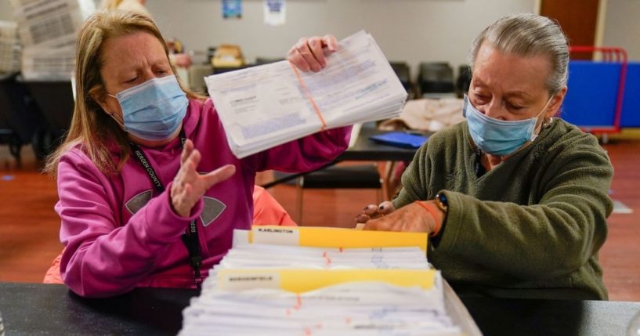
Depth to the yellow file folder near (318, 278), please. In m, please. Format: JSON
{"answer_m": 0.852}
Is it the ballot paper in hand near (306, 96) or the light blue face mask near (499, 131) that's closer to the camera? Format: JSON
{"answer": "ballot paper in hand"}
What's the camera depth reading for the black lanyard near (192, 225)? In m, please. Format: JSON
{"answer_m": 1.228}
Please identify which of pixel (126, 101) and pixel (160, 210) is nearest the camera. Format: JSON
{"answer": "pixel (160, 210)"}
